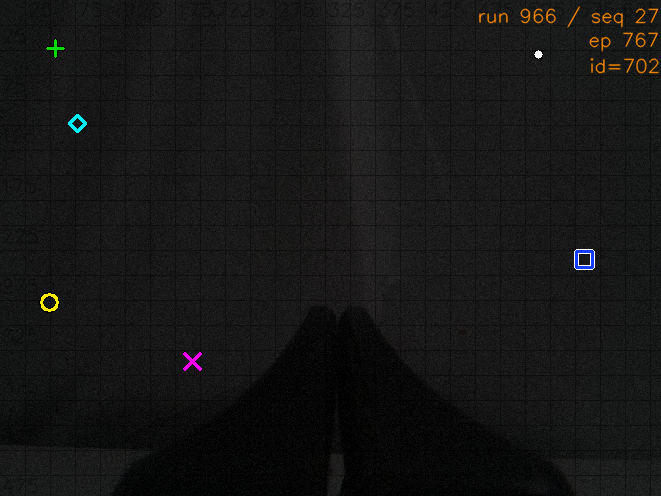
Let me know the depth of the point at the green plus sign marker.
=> Roughly 68.7 cm.
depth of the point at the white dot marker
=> The depth is 58.0 cm.
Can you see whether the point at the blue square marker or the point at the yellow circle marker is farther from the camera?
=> Looks like the point at the yellow circle marker.
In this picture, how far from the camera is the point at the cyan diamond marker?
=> 72.6 cm.
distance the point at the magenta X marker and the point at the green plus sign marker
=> Around 49.1 cm, point to point.
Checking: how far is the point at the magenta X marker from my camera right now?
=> 81.2 cm, roughly.
